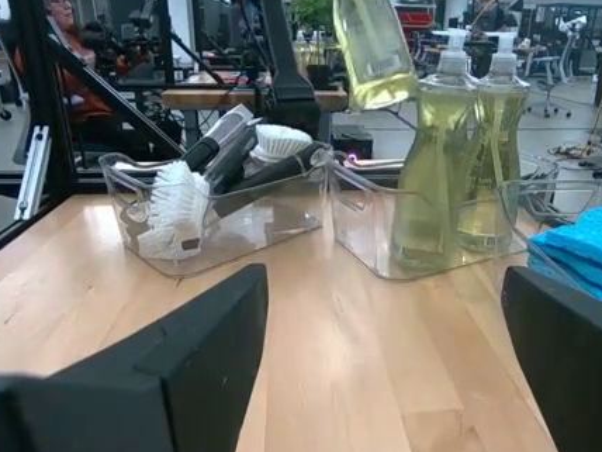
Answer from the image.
Operator: Find: distance between gripper tips and the soap bottle at pixel 377,35.
Robot: approx. 412 mm
